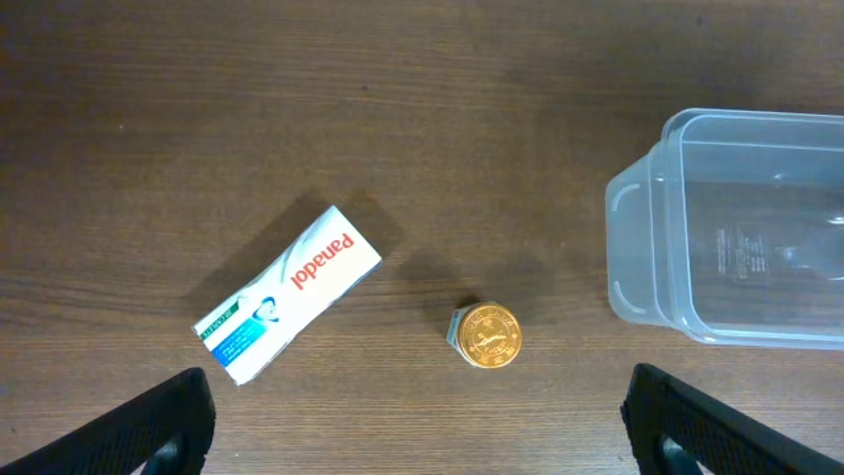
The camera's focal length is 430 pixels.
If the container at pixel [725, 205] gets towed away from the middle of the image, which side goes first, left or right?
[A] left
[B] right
[B] right

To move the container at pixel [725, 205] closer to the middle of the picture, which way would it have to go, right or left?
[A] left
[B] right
[A] left

